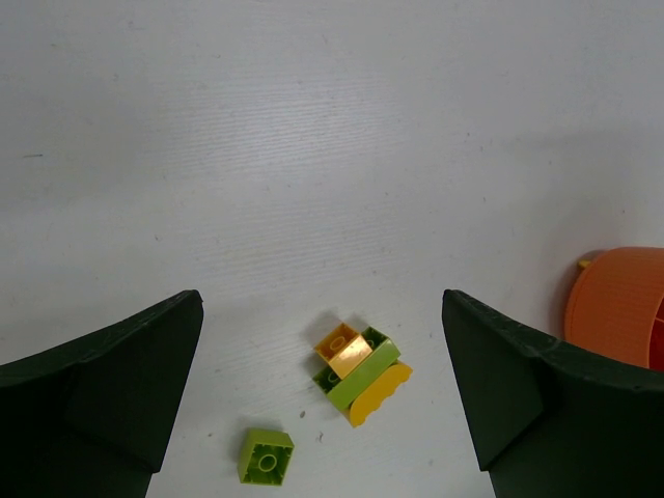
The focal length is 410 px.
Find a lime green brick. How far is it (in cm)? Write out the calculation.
Pixel: (339, 391)
Endpoints: (327, 396), (387, 337)
Size in the image = √((387 − 327)² + (396 − 337)²) = 84 px
True size ≈ 6.2 cm
Depth = focal length × true size / size in the image = 410 × 6.2 / 84 = 30.3 cm
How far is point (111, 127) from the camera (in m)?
0.249
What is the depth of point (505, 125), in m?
0.365
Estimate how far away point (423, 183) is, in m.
0.339
